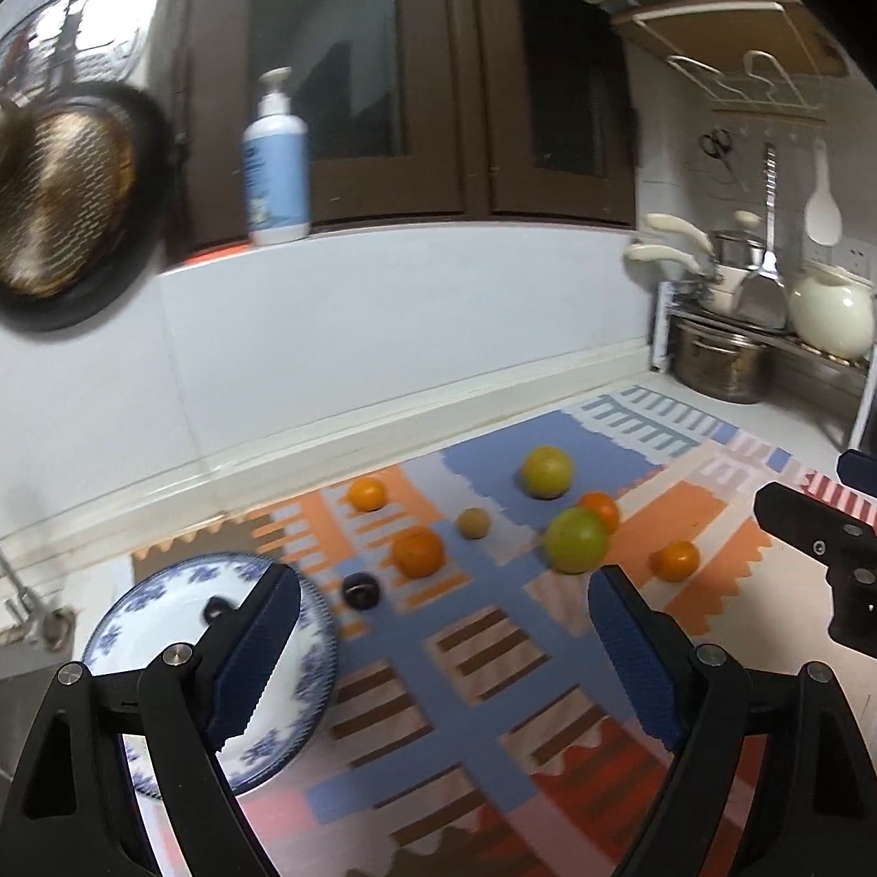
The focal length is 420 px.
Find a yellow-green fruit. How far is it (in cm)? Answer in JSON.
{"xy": [547, 472], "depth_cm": 37.0}
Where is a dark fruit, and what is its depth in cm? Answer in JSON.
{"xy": [360, 591], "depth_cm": 27.9}
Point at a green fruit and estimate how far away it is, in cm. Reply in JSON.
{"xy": [577, 541], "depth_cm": 28.6}
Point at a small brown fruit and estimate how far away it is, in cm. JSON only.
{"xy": [473, 524], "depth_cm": 34.2}
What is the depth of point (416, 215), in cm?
45.2
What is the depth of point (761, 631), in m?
0.225
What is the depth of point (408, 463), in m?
0.452
